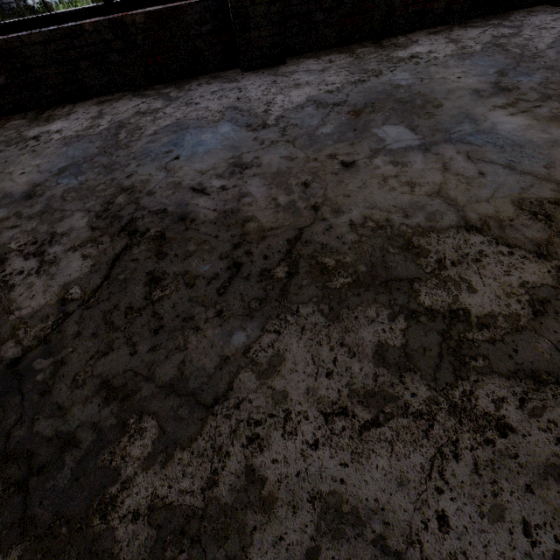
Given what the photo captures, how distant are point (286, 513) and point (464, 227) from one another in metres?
1.77

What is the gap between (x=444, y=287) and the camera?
1505 millimetres

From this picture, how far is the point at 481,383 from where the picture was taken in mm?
1211

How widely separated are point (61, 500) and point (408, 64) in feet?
15.4

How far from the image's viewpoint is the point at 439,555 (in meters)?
0.92

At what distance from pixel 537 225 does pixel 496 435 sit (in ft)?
4.31

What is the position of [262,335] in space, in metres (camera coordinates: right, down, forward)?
(-0.09, 0.29, 1.45)

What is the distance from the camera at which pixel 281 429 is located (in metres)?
1.19

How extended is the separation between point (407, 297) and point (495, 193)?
1.10 metres

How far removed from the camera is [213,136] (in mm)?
2742

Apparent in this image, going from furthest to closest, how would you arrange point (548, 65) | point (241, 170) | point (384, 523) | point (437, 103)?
point (548, 65)
point (437, 103)
point (241, 170)
point (384, 523)

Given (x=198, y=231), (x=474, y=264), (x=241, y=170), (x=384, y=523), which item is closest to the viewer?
(x=384, y=523)

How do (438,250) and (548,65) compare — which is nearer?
(438,250)

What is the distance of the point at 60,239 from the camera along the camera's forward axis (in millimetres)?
2059

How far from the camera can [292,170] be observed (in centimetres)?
227

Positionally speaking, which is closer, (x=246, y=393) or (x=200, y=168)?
(x=246, y=393)

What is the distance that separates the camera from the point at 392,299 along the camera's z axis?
1493mm

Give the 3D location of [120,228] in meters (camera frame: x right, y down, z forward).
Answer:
(-1.18, -0.38, 2.06)

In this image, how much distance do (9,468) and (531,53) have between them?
550cm

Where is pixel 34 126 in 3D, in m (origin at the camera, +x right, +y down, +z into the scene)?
(-2.91, -1.82, 3.32)

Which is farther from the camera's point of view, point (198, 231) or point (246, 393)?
point (198, 231)

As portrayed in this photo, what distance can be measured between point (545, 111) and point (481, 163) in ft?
3.34

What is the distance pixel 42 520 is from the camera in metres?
1.09
